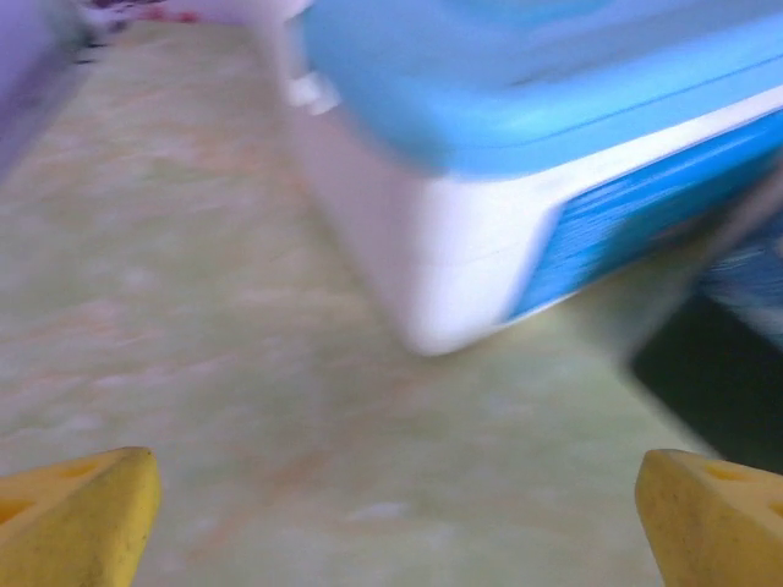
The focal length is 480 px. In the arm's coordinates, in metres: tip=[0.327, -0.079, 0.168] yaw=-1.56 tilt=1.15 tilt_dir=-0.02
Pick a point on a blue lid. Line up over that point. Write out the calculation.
Blue lid: pixel (514, 147)
Going straight down, the gripper lands at: (380, 557)
Offset right in the image ≈ 0.026 m
Offset up in the image ≈ 0.064 m
Image right, in the arm's axes = (cos(yaw), sin(yaw)) = (cos(-1.56), sin(-1.56)) = (0.011, -1.000)
Image up, in the arm's axes = (-sin(yaw), cos(yaw)) = (1.000, 0.011)
Move = offset right × image right + offset up × image up = 0.026 × (0.011, -1.000) + 0.064 × (1.000, 0.011) = (0.064, -0.025) m
Target = tip + move = (0.327, -0.079) + (0.064, -0.025) = (0.391, -0.104) m
Length of the move = √(0.064² + (-0.025)²) = 0.069 m
Lined up to begin with (within 0.02 m)? 0.069 ≥ 0.02, so no
